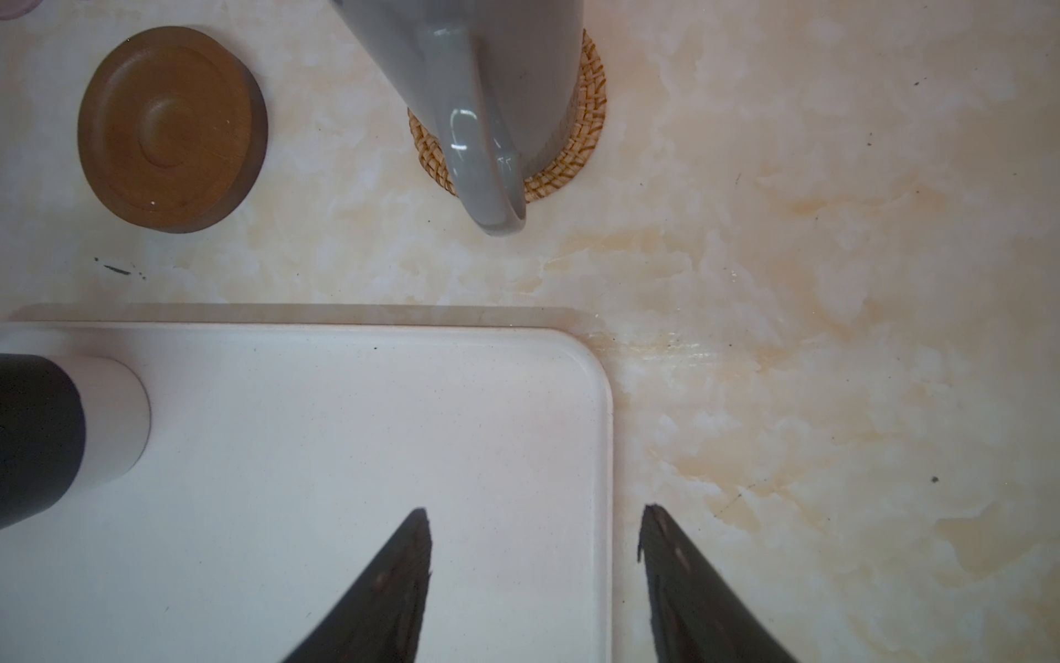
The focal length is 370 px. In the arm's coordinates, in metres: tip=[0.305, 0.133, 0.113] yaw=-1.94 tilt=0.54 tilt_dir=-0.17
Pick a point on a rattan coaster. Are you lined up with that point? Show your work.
Rattan coaster: pixel (565, 167)
Going straight down, the gripper lands at: (551, 434)
Error right in the picture ≈ 0.007 m
Error up in the picture ≈ 0.129 m
Picture right, in the arm's axes = (cos(yaw), sin(yaw)) = (cos(-1.94), sin(-1.94)) = (-0.361, -0.933)
Picture up, in the arm's axes = (-sin(yaw), cos(yaw)) = (0.933, -0.361)
Move = error right × picture right + error up × picture up = 0.007 × (-0.361, -0.933) + 0.129 × (0.933, -0.361) = (0.118, -0.053) m
Target = tip + move = (0.305, 0.133) + (0.118, -0.053) = (0.423, 0.080) m
Length of the move = √(0.118² + (-0.053)²) = 0.129 m
Lined up (within 0.02 m)? 0.129 ≥ 0.02, so no
